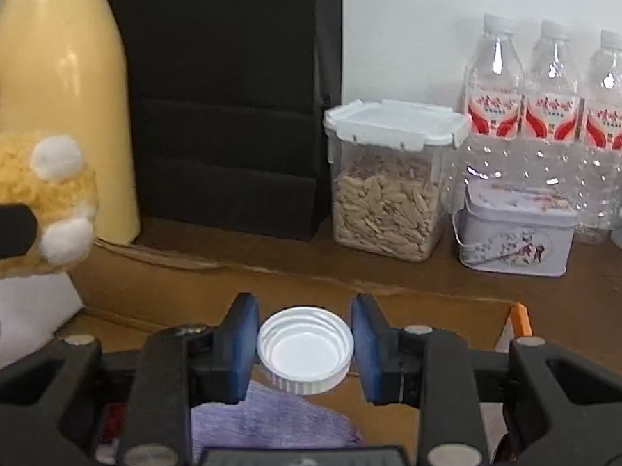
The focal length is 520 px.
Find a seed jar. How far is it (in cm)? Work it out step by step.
Pixel: (392, 179)
Edges: (332, 171), (450, 187)
Size in the image = sqrt((450 - 332)^2 + (187 - 171)^2) = 119 px
True size ≈ 10.8 cm
Distance = focal length * true size / size in the image = 520 * 10.8 / 119 = 47.2 cm
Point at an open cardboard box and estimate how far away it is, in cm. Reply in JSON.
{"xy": [513, 320], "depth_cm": 26.5}
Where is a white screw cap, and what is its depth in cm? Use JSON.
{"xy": [304, 349], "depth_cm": 12.3}
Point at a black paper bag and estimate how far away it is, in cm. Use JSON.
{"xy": [227, 71], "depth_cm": 48.7}
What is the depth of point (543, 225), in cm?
43.0
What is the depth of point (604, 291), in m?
0.41
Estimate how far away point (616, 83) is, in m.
0.45
